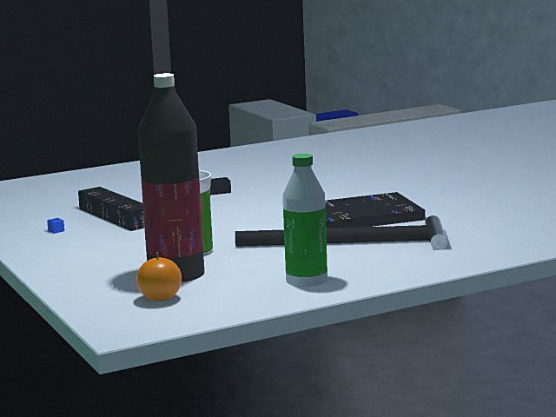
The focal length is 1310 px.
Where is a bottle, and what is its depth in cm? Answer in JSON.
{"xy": [171, 181], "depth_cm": 194.9}
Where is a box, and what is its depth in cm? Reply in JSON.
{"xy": [112, 208], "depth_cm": 231.5}
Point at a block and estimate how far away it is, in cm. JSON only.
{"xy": [220, 186], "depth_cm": 249.2}
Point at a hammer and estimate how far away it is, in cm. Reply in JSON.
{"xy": [357, 234], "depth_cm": 213.9}
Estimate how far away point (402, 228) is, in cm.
213.9
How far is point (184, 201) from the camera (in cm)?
196.3
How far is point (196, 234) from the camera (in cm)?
199.1
